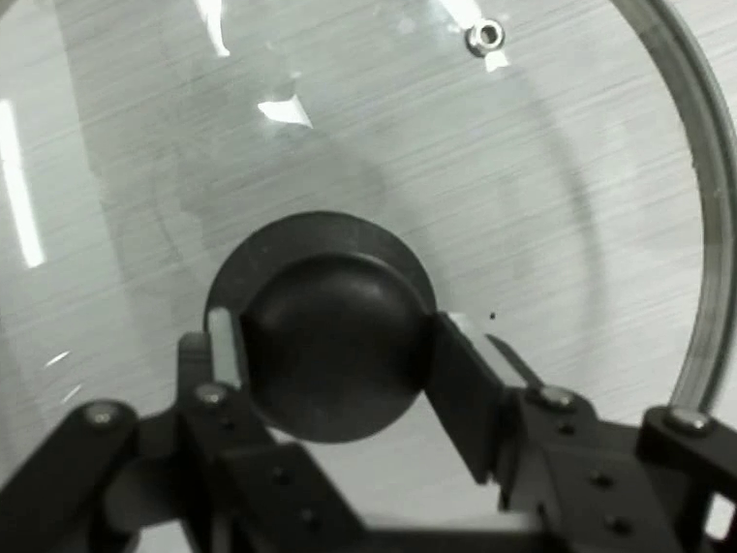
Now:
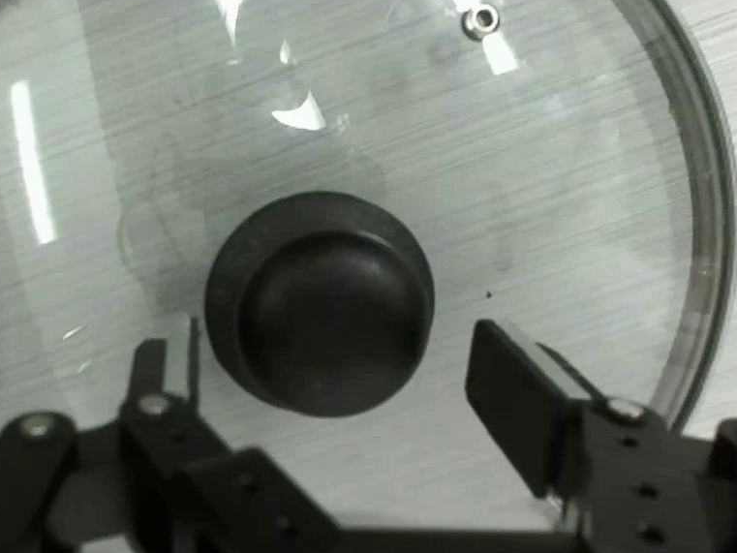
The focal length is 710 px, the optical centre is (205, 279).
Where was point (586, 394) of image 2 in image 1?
on the gripper
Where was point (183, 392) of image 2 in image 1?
on the gripper
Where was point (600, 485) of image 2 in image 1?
on the gripper
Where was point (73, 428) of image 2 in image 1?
on the gripper
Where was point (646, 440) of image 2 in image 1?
on the gripper
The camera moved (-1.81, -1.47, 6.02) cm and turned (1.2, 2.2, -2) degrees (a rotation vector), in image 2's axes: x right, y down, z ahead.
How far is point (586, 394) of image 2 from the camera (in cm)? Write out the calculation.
In image 1: it moves with the camera, so can't triangulate
Depth by eye ≈ 13.1 cm
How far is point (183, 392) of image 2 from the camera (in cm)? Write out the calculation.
In image 1: it moves with the camera, so can't triangulate
Depth by eye ≈ 12.8 cm
